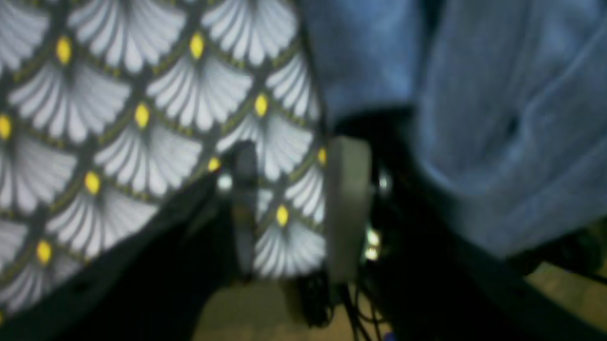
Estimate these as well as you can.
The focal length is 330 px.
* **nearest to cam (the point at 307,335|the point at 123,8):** the point at 123,8
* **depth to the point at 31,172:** 99 millimetres
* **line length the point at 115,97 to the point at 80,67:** 12 millimetres
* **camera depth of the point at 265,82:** 110 millimetres
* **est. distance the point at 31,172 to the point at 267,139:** 73 millimetres
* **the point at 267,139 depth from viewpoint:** 112 millimetres
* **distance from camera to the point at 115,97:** 101 millimetres
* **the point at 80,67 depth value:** 98 millimetres
